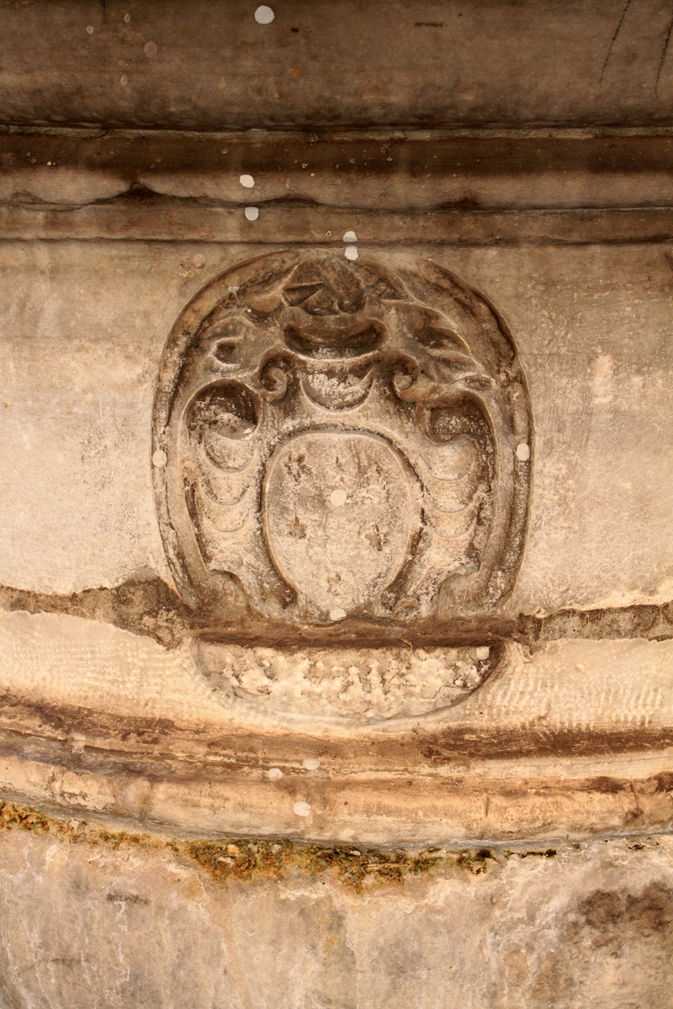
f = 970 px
Would the oval stone medallion be more than 40 cm from the camera in this shot?
1) Yes
2) No
1) Yes
How far are the oval stone medallion @ <339, 520> and pixel <24, 301> from each other?
1) 170.1 cm
2) 39.9 cm
3) 82.3 cm
2) 39.9 cm
I'm checking: pixel <24, 301> further than 200 cm from the camera?
1) No
2) Yes
1) No
How far is pixel <450, 648> away from pixel <67, 432>?
1) 96.5 cm
2) 47.8 cm
3) 11.7 cm
4) 23.7 cm
2) 47.8 cm
Depth reading at pixel <320, 571>?
1) 477.3 cm
2) 105.1 cm
3) 49.3 cm
4) 224.0 cm
2) 105.1 cm
Depth reading at pixel <67, 432>?
1) 1035.2 cm
2) 223.9 cm
3) 481.4 cm
4) 104.1 cm
4) 104.1 cm
Tell me the distance from the viewpoint to pixel <450, 648>.
1) 107.2 cm
2) 60.5 cm
3) 34.1 cm
4) 19.2 cm
1) 107.2 cm
